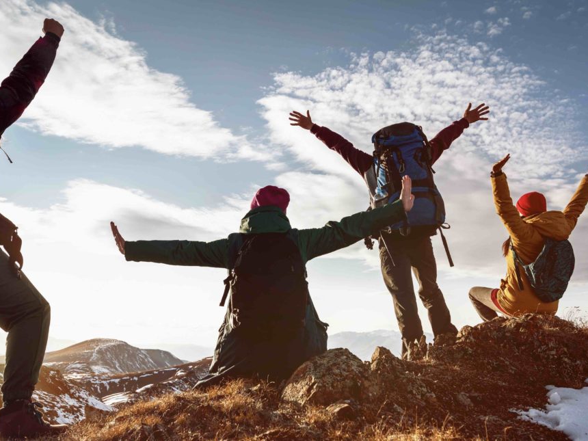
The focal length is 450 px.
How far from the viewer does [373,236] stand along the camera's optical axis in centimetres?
829

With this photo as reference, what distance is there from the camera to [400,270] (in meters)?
7.94

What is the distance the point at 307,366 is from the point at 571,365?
4104mm

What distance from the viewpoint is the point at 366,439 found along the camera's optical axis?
4.17 meters

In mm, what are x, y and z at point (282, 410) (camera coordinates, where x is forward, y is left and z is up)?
(4919, 139, -2063)

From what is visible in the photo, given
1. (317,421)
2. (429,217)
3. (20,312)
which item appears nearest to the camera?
(20,312)

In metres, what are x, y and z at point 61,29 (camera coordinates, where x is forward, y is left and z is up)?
(4.29, 2.32, 1.91)

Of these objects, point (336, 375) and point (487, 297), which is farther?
point (487, 297)

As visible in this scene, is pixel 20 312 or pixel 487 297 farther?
pixel 487 297

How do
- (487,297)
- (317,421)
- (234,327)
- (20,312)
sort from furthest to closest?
(487,297), (234,327), (317,421), (20,312)

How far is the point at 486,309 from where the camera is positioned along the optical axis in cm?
960

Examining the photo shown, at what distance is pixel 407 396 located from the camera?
5368 mm

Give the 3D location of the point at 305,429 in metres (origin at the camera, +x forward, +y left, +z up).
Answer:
(4.23, -0.09, -1.94)

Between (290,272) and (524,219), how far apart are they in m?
4.84

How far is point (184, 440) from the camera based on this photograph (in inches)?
165

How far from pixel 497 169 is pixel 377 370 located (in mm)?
4177

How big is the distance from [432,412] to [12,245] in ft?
15.3

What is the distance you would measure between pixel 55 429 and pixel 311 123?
23.6 ft

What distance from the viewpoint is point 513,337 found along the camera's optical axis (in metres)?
7.73

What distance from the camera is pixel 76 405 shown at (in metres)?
14.5

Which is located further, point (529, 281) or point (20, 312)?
point (529, 281)

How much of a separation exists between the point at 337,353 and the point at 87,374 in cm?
4507

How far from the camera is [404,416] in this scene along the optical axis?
16.0 feet
